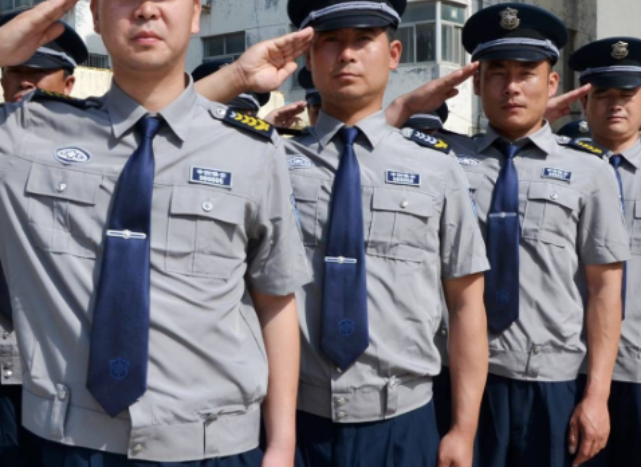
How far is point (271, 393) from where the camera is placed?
97.0 inches

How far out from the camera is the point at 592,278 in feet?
12.1

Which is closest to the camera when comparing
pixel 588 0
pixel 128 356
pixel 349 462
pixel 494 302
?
pixel 128 356

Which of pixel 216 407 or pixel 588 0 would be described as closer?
pixel 216 407

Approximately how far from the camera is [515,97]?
3655mm

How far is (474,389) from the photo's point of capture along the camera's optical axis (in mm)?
3127

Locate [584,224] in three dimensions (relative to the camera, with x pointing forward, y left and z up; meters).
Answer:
(3.68, -0.82, 0.03)

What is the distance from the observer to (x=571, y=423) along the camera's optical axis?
3.59m

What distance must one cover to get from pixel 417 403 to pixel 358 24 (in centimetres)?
99

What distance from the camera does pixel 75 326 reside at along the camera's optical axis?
2.23m

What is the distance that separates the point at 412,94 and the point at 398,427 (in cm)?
113

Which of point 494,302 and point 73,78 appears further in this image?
point 73,78

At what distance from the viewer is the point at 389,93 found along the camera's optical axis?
23.2 meters

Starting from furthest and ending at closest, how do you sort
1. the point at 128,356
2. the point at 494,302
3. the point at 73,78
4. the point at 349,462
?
the point at 73,78 > the point at 494,302 > the point at 349,462 > the point at 128,356

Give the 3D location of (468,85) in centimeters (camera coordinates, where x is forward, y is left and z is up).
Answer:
(2289, -287, 287)

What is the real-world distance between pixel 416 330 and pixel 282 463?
69cm

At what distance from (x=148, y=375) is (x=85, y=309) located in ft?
0.58

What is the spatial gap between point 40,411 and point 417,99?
1.79m

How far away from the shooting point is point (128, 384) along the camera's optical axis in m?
2.17

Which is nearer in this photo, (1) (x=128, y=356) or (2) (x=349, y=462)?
(1) (x=128, y=356)

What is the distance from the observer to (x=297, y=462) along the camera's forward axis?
2.96 meters

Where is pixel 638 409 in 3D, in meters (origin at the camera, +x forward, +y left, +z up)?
(4.10, -1.12, -0.62)

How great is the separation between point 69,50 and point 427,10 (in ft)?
62.3
